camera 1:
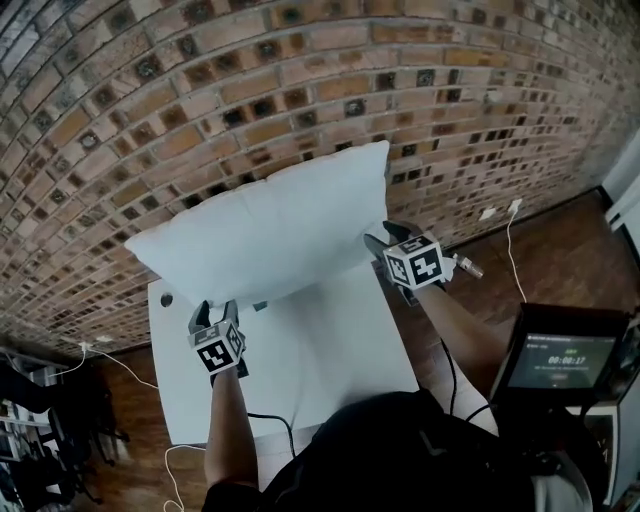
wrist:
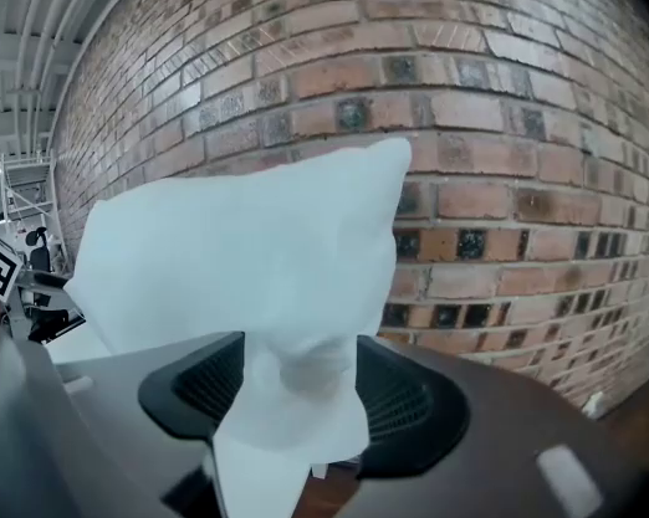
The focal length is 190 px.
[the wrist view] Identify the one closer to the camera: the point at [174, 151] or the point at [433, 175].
the point at [433, 175]

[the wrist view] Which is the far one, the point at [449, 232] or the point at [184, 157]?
the point at [184, 157]

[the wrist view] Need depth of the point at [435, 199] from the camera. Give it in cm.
22.9 cm

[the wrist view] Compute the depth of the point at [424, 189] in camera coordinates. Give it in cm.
22.8 cm

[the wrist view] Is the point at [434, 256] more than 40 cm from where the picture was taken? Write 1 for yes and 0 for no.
0

